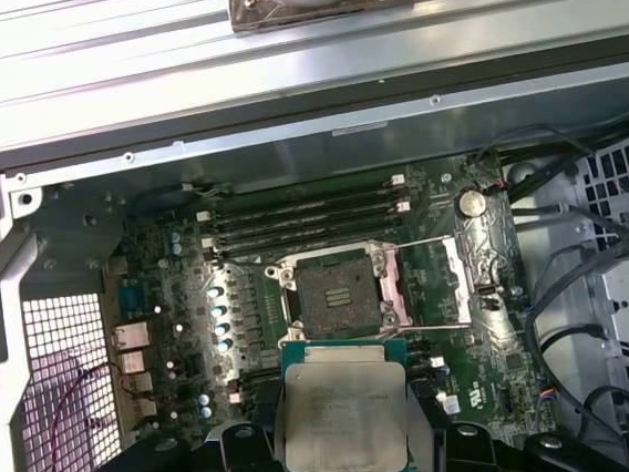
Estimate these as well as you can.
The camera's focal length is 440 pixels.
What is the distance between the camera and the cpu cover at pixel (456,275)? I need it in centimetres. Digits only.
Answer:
33.3
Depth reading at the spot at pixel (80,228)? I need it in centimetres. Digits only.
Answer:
25.1
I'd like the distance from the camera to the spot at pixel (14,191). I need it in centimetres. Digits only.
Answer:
19.7
